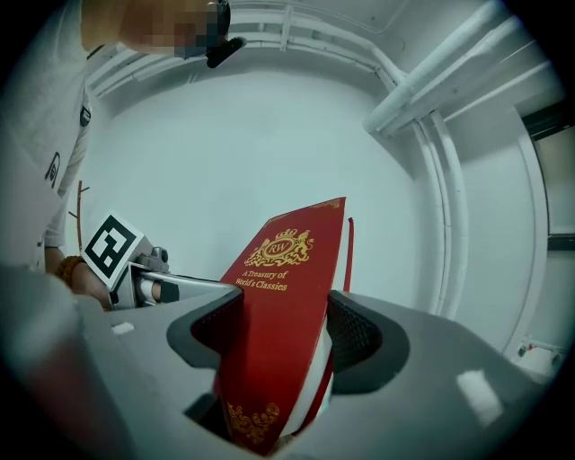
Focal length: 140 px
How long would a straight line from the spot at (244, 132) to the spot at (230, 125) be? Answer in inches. 4 inches.
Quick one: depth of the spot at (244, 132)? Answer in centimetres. 54 centimetres.
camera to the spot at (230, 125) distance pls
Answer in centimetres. 53 centimetres.
